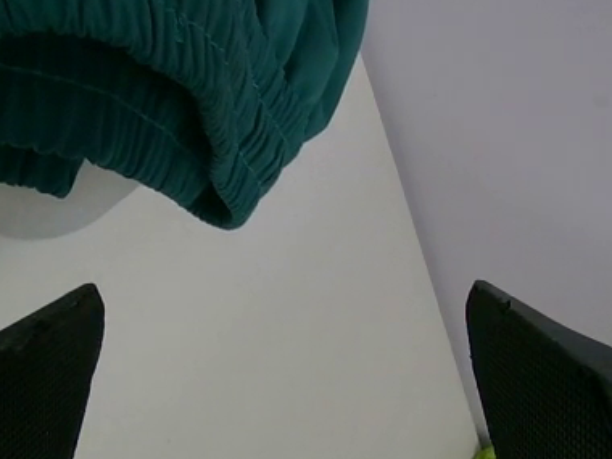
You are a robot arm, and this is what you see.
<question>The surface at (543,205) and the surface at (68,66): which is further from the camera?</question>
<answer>surface at (543,205)</answer>
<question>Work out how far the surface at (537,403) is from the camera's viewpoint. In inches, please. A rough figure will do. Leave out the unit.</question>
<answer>4</answer>
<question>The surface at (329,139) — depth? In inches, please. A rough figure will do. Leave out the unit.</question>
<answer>19</answer>
